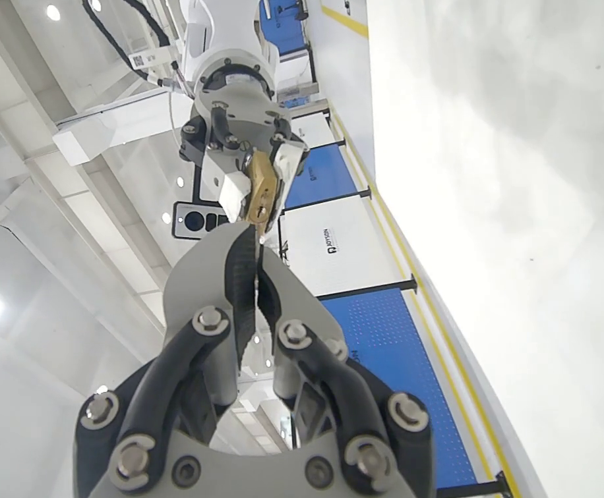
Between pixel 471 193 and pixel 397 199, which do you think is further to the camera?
pixel 397 199

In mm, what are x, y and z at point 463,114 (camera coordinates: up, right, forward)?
(147, 177, 363)

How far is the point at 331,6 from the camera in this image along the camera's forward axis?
11.919ft

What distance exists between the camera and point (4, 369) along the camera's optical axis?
2.513 metres

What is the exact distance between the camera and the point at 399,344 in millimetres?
2381

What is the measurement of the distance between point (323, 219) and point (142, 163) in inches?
128.32

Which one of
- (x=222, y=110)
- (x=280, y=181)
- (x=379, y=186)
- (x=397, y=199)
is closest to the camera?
(x=280, y=181)

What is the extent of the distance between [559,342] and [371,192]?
138.67 inches

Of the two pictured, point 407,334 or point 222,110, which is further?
point 407,334

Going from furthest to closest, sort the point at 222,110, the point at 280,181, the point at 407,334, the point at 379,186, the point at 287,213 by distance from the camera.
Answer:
the point at 287,213
the point at 407,334
the point at 379,186
the point at 222,110
the point at 280,181

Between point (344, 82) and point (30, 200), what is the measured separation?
12.879 ft

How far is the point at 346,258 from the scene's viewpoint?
3086 millimetres

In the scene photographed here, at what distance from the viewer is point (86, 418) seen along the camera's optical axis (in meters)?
0.064

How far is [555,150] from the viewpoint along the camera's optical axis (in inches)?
9.71

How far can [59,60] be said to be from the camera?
12.341 ft

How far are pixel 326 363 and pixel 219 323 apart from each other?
0.030m

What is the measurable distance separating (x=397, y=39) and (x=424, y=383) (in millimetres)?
2167

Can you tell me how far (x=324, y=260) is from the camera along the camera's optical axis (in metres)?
3.099

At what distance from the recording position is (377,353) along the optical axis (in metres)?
2.345

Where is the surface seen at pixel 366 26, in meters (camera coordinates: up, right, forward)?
(1.895, 0.552, 2.708)

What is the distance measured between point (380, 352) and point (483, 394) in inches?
26.54

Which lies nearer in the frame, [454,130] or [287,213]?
[454,130]

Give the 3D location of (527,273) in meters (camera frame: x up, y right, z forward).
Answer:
(-0.022, 0.207, 0.307)
